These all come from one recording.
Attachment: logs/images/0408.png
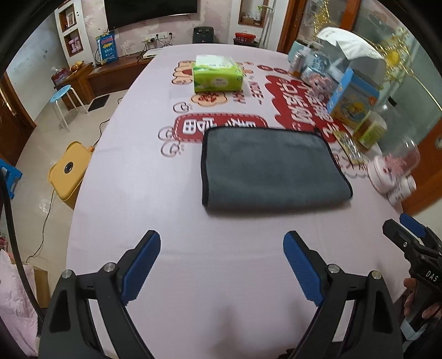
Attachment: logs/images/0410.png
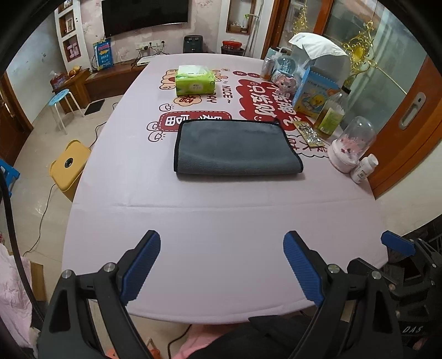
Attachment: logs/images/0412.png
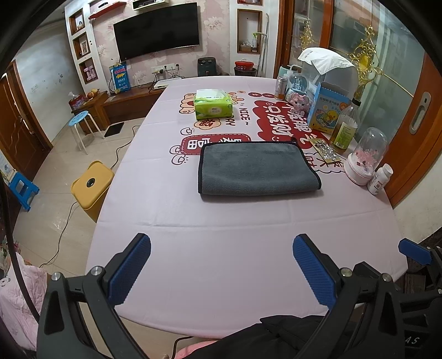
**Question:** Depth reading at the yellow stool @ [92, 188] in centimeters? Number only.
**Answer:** 79.8

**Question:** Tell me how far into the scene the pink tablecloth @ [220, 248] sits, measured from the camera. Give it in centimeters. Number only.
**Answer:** 32.1

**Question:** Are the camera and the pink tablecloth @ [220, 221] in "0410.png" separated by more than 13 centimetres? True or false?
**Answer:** true

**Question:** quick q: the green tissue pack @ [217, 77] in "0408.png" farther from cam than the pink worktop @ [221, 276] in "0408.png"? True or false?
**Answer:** true

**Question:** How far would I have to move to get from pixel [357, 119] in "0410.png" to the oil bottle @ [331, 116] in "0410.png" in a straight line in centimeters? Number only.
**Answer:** 9.9

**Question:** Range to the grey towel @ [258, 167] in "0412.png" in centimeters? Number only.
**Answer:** 42.6

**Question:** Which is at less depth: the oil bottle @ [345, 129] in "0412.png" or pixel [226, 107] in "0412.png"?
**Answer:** oil bottle @ [345, 129] in "0412.png"

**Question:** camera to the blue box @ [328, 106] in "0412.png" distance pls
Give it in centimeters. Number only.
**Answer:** 46.2

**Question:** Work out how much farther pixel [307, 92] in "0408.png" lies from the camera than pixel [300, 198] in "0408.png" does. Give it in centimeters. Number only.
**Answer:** 21.4

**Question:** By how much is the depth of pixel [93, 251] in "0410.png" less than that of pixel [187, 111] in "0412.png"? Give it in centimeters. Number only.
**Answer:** 36.6

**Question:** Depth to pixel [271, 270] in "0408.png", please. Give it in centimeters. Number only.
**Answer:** 23.5

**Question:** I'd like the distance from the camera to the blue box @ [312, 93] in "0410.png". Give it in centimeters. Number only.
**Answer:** 46.5

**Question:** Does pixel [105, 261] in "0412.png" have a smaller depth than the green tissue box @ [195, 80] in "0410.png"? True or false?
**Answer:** true

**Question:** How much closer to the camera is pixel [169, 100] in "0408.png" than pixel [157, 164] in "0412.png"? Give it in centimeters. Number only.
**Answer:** 6.2

